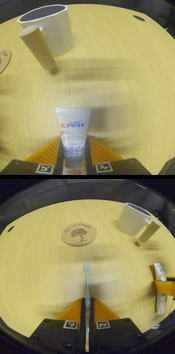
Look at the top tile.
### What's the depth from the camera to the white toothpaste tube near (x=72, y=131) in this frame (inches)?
Depth: 4.4 inches.

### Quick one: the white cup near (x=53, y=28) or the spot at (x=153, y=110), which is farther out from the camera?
The spot at (x=153, y=110) is more distant.

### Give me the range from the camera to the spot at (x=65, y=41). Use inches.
About 6.1 inches from the camera.

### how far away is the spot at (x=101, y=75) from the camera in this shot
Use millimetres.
It's roughly 167 millimetres from the lens.

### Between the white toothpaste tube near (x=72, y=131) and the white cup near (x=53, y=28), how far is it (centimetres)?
That's roughly 16.2 centimetres.

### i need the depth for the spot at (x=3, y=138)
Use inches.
I'd say 4.6 inches.

